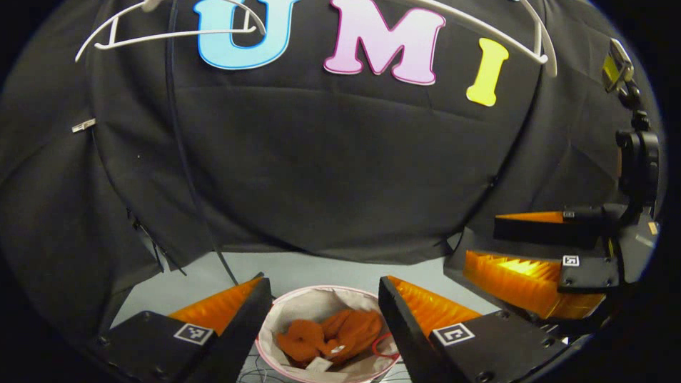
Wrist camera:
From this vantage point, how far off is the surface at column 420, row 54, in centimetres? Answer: 53.0
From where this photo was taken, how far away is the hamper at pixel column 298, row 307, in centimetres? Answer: 60.7
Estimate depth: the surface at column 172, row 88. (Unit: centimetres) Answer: 33.9
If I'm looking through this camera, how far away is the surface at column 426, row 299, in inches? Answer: 4.8
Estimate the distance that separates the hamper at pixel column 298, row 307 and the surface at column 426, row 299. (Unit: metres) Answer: 0.612
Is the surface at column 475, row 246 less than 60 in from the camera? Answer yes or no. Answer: Yes
